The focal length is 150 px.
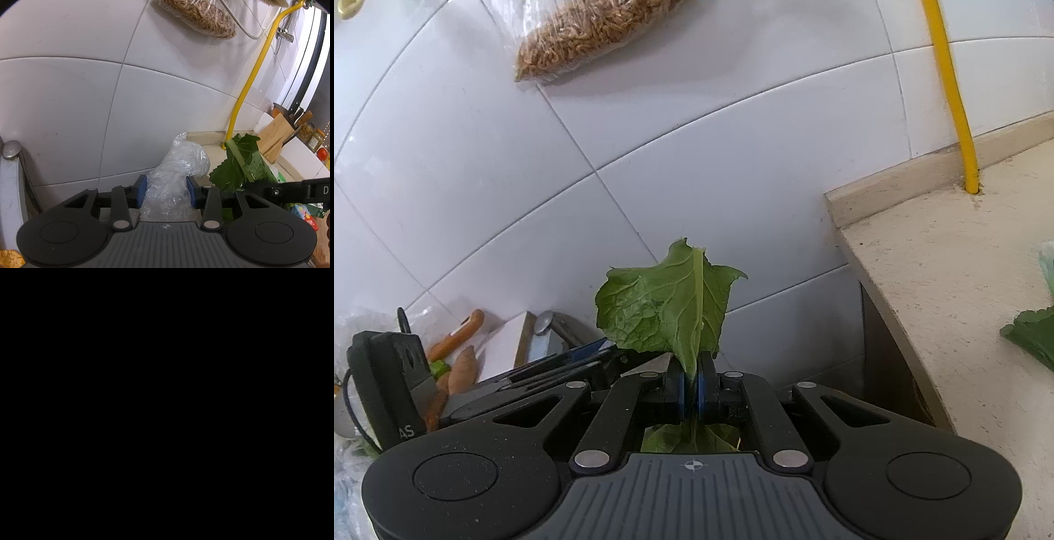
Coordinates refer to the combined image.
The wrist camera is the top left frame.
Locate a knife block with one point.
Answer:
(274, 138)

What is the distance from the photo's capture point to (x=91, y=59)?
0.591 ft

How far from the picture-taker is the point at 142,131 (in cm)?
32.9

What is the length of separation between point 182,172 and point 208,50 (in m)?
0.275

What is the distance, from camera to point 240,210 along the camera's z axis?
0.068m

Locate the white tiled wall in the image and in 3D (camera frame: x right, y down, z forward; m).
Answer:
[82,103], at (-0.134, -0.065, 0.215)

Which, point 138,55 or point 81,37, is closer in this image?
point 81,37

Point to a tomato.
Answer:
(322,154)

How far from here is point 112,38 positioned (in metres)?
0.175

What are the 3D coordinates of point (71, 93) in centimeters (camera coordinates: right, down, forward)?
(-14.4, -7.6, 19.5)

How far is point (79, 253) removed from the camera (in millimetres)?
39

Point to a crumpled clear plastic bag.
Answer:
(177, 177)

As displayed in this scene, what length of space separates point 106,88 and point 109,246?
232mm

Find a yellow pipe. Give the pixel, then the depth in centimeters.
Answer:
(244, 92), 44.0 centimeters

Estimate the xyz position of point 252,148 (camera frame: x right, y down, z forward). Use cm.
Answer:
(8.7, 0.5, 13.9)

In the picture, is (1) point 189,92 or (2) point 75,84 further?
(1) point 189,92

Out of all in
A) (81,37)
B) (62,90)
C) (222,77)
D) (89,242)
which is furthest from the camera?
(222,77)

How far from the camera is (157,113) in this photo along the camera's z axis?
32.0cm

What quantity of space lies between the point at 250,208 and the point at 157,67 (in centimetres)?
25.6

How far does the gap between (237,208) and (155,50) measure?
25.1 centimetres

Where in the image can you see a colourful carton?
[305, 214]

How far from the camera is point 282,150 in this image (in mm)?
650

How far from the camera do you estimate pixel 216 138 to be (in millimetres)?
506
